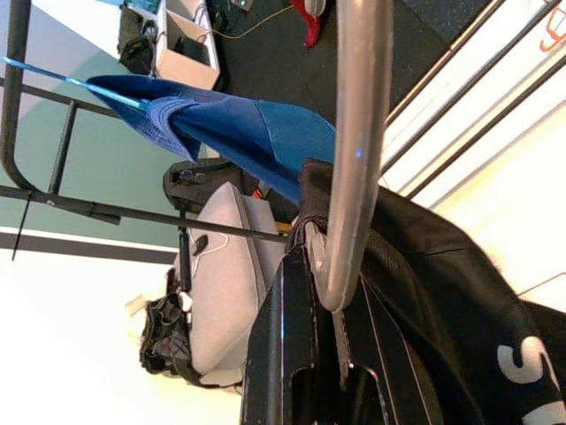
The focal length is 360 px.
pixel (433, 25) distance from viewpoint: 0.999m
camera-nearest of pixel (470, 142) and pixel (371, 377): pixel (371, 377)
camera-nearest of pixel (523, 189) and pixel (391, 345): pixel (391, 345)
